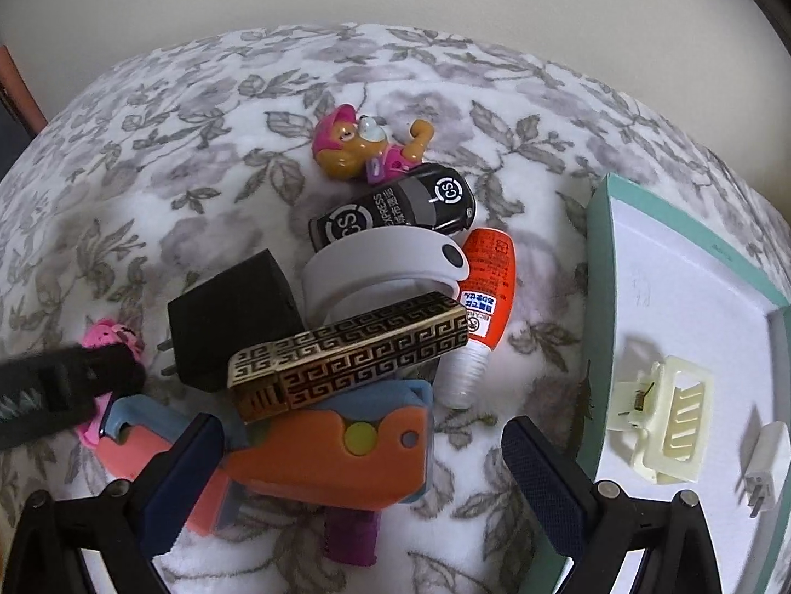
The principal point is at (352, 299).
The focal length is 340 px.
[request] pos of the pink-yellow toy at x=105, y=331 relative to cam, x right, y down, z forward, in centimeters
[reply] -13.7, 0.7, 14.3
